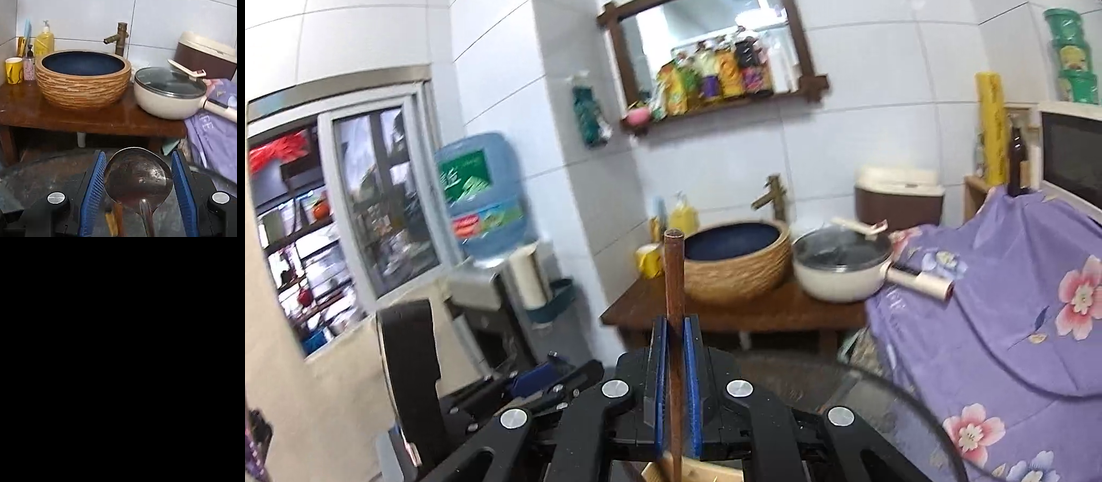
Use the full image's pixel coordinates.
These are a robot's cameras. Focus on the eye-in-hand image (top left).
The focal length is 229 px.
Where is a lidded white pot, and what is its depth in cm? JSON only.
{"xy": [170, 92], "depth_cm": 78.2}
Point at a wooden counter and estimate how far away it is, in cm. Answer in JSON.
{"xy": [21, 107], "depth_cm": 77.4}
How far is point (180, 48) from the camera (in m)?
1.03
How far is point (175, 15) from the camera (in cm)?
109.7
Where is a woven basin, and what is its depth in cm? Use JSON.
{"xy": [82, 79], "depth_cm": 72.1}
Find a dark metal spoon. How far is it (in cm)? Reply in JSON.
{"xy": [138, 179], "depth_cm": 11.4}
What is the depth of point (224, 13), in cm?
111.7
